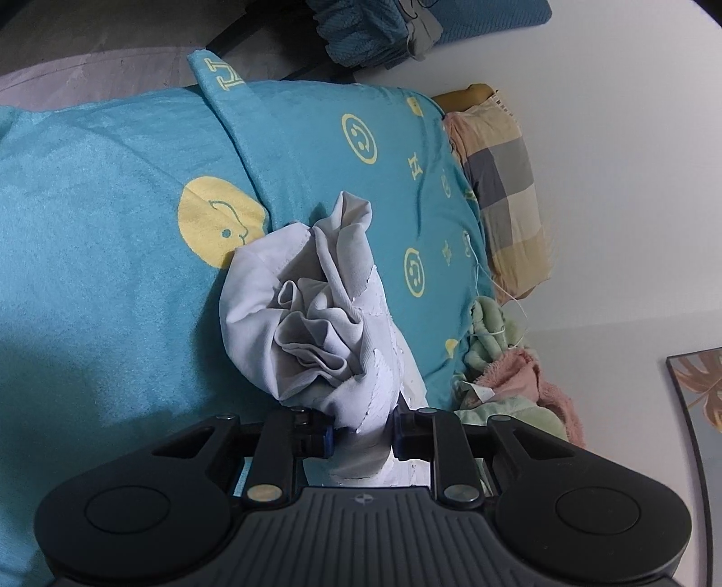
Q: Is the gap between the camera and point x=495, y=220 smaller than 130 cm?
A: yes
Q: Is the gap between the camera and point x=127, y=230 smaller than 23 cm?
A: yes
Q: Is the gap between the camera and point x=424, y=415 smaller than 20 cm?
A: yes
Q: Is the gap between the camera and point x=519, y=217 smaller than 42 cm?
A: no
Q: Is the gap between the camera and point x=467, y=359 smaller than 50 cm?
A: no
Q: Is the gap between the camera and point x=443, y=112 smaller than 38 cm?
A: no
